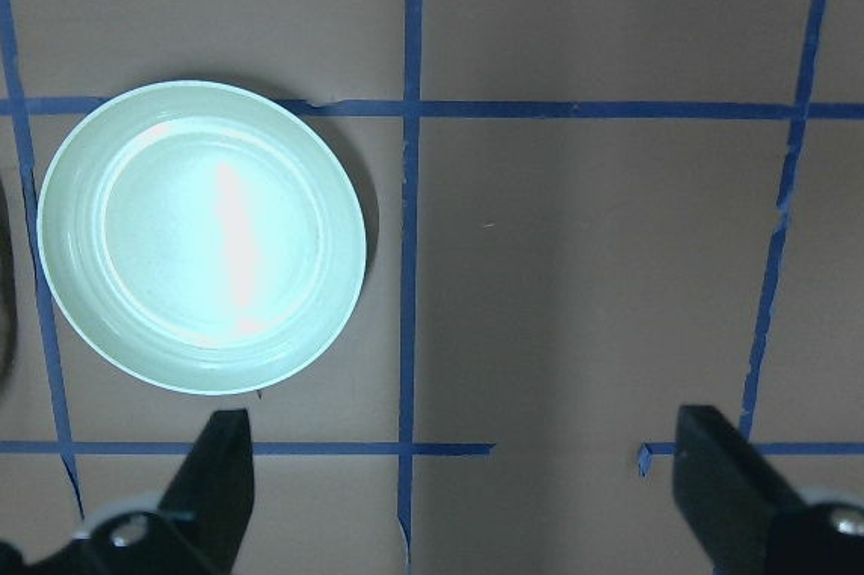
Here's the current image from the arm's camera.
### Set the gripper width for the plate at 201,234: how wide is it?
7.9 inches, roughly.

